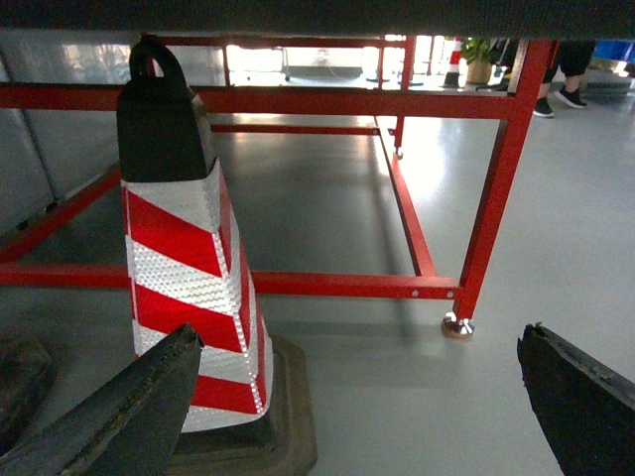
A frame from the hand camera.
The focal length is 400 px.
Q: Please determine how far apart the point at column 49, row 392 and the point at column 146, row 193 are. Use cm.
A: 60cm.
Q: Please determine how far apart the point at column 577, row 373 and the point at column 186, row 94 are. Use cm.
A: 48cm.
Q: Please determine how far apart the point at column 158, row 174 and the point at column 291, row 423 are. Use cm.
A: 50cm.
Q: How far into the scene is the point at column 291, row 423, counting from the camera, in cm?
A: 72cm.
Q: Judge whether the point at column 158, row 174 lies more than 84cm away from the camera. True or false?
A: False.
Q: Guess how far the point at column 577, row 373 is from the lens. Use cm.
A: 8cm.
